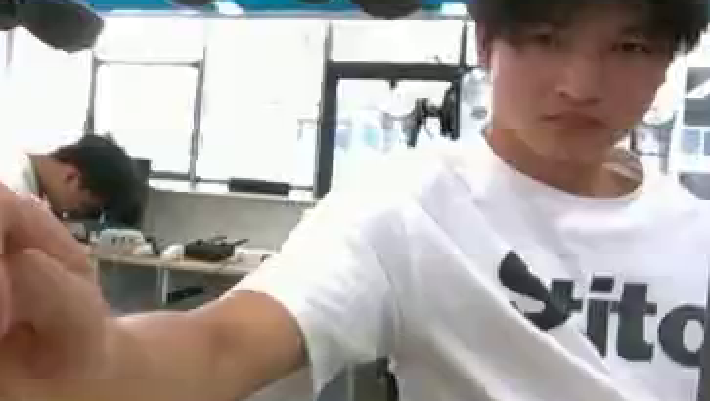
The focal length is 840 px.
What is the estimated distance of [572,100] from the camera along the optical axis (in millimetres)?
782

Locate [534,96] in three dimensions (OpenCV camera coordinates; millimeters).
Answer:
(158, -94, 801)

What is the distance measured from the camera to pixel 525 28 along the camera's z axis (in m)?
0.778

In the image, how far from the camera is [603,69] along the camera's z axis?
2.531 feet

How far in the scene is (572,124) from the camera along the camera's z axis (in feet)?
2.655

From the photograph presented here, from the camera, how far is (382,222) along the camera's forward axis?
79.8cm

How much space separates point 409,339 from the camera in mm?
807

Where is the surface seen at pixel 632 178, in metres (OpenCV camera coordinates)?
(0.263, -0.021, 0.873)

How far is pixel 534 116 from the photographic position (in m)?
0.809

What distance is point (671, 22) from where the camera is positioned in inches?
29.88

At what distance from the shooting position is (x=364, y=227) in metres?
0.788

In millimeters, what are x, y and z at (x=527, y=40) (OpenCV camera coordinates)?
(148, -143, 784)
